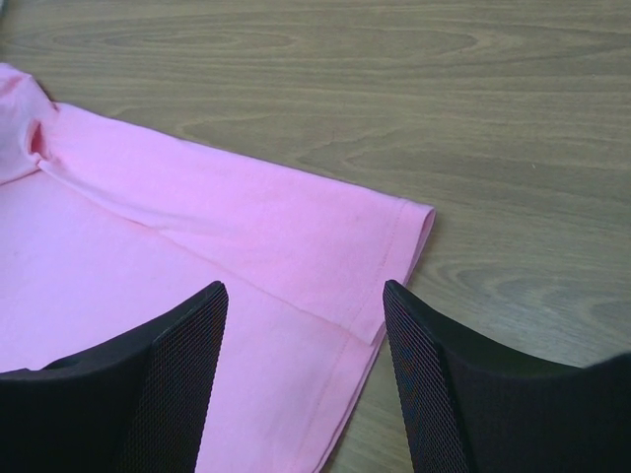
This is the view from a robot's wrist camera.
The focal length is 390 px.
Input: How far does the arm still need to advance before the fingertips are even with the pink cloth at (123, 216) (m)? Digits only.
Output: 0.161
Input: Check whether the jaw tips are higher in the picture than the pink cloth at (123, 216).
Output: no
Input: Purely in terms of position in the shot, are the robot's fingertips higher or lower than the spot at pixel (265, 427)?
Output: higher
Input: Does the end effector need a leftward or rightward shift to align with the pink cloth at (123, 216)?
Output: left
